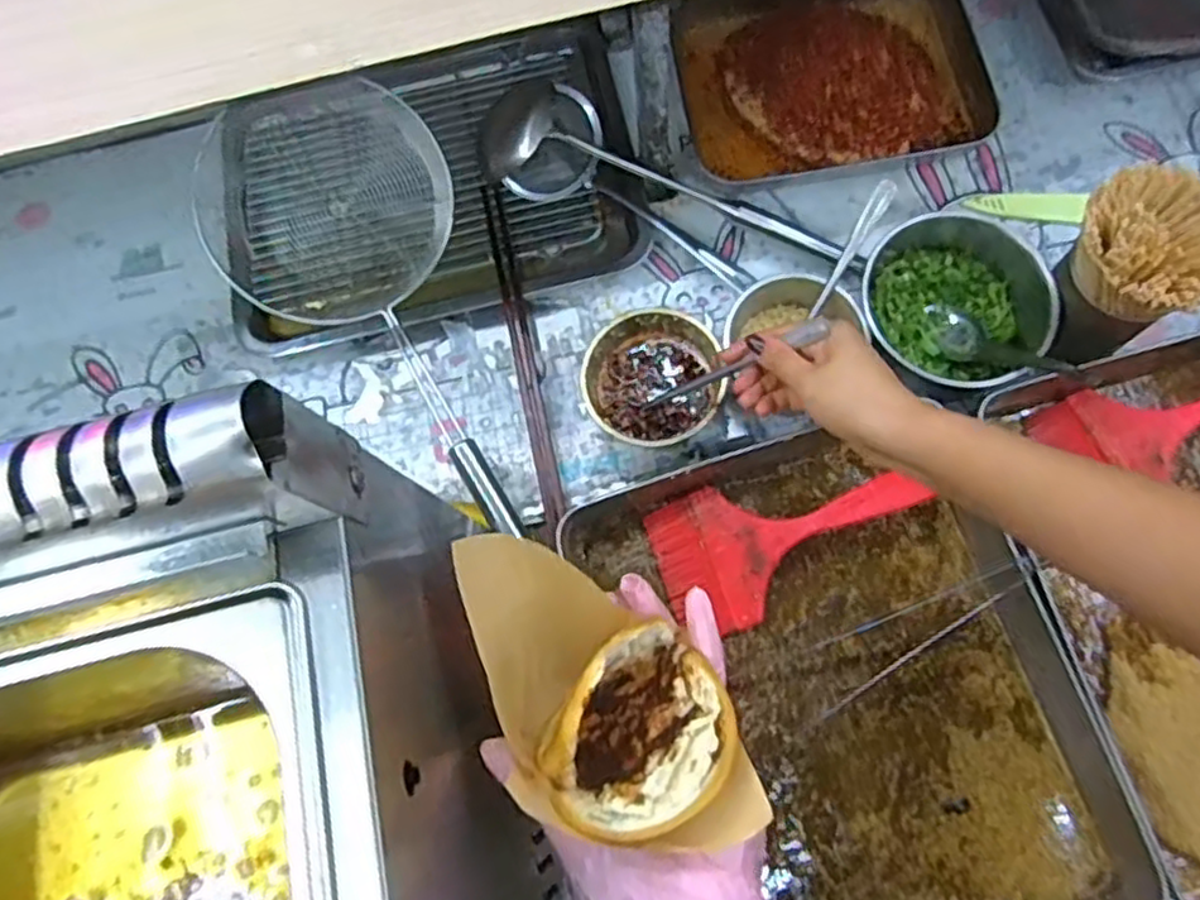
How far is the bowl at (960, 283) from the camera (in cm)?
61.4
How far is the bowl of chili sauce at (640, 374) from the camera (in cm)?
62.2
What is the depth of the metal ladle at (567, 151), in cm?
66.9
